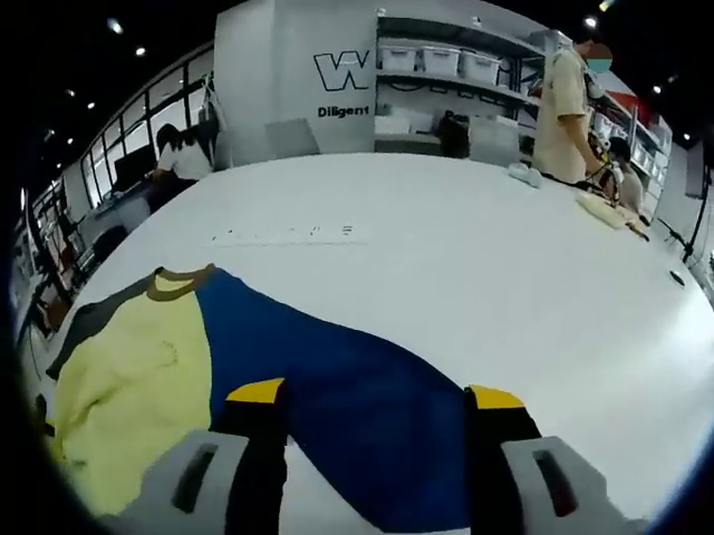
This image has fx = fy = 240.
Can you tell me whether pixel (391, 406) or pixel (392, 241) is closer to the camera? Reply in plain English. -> The nearer one is pixel (391, 406).
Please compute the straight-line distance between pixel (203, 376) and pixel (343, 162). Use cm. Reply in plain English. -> Roughly 68.0 cm in a straight line.
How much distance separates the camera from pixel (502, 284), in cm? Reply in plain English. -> Pixel (502, 284) sits about 23.9 cm away.
